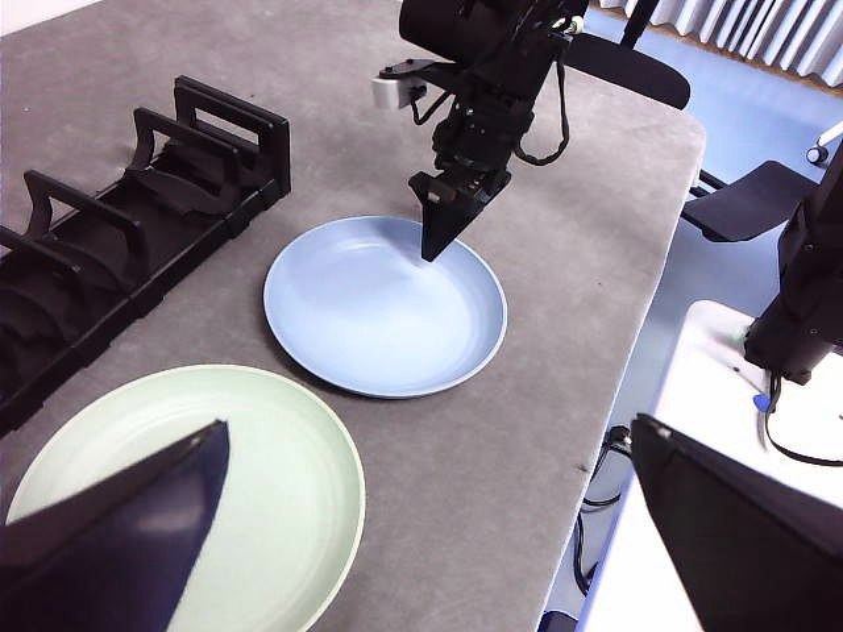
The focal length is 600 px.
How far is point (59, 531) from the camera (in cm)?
7.2
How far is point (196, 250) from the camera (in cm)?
50.7
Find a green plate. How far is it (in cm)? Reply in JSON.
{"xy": [275, 486], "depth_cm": 39.4}
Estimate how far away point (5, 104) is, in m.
0.62
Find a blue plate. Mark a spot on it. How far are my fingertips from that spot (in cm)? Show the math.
Where the fingertips would meet: at (430, 437), depth ≈ 13.3 cm
Blue plate: at (369, 316), depth ≈ 50.7 cm
Ahead = object depth - fingertip depth = 50.7 - 13.3 = 37.4 cm
Right of the fingertips ≈ -5.2 cm
Down from the fingertips ≈ -2.7 cm
Distance = sqrt(ahead^2 + right^2 + down^2) = sqrt(37.4^2 + (-5.2)^2 + (-2.7)^2) = 37.9 cm
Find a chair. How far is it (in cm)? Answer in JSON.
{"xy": [751, 198], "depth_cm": 137.4}
